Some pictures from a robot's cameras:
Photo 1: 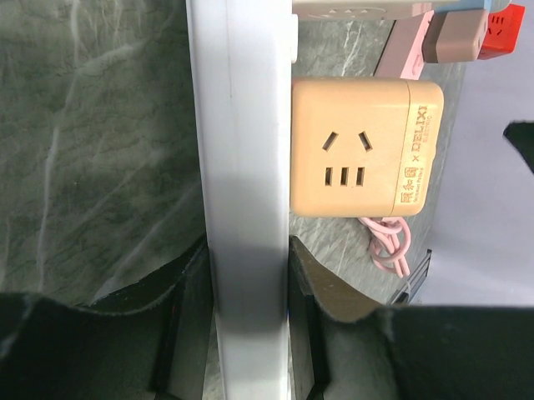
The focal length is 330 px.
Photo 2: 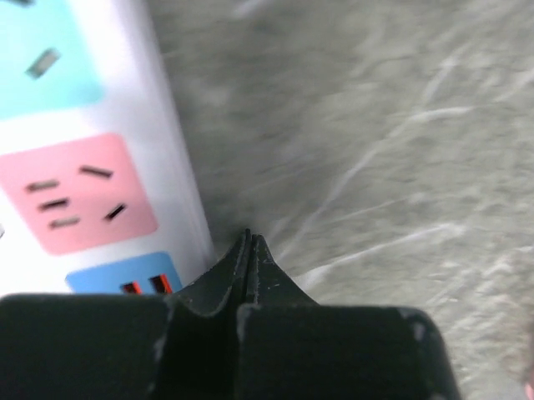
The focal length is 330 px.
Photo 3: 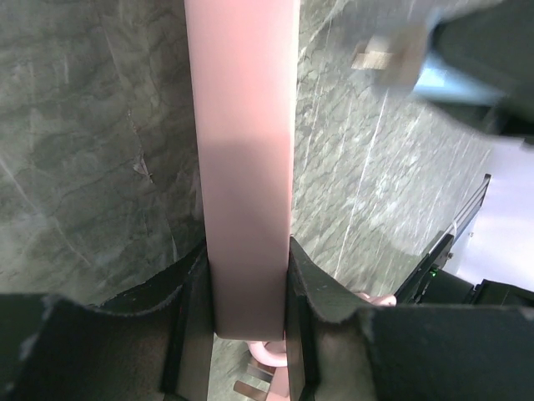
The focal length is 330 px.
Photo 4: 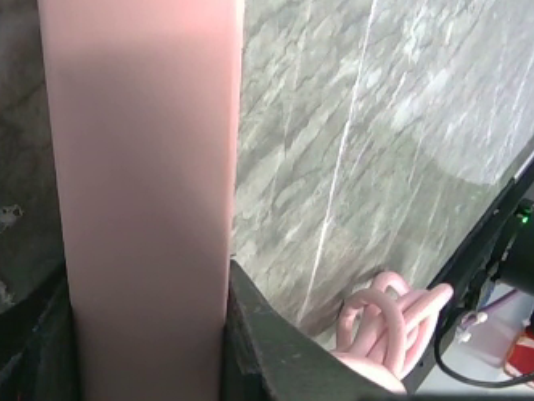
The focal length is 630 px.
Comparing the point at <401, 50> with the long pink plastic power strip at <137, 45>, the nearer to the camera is the long pink plastic power strip at <137, 45>.
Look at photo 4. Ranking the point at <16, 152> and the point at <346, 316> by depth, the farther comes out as the point at <346, 316>.
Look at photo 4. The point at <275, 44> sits 18 cm from the camera.
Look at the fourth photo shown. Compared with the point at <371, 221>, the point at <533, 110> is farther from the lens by 16 cm.
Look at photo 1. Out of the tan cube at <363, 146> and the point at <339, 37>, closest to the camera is the tan cube at <363, 146>.
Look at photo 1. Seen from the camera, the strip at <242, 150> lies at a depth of 11 cm.
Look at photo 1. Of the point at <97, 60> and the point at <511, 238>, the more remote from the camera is the point at <511, 238>.
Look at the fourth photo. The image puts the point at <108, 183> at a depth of 9 cm.
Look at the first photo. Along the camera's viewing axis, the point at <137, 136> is 14 cm out.
